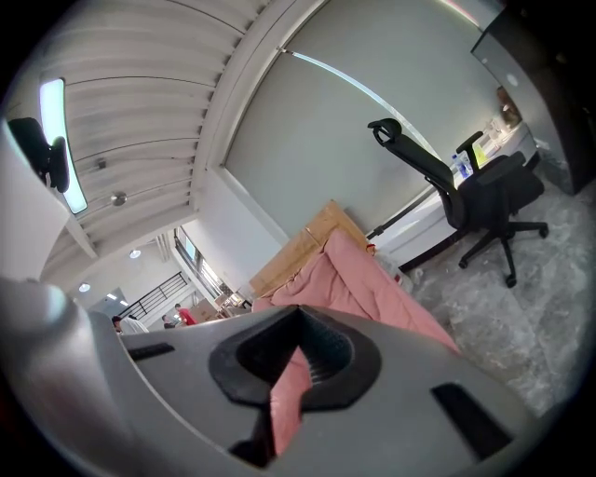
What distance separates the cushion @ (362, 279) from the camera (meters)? 0.429 meters.
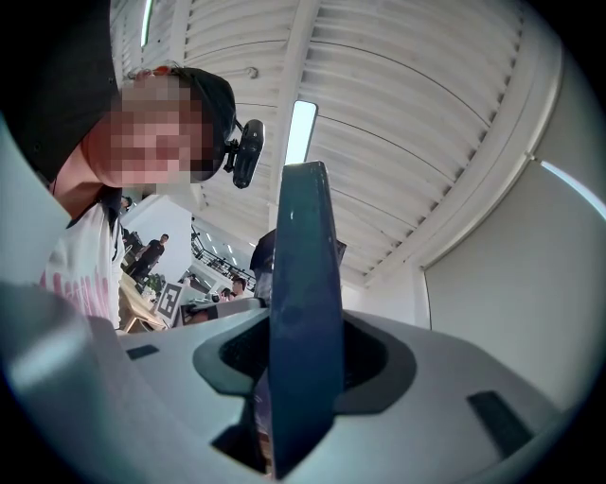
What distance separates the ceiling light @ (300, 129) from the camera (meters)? 0.954 meters.
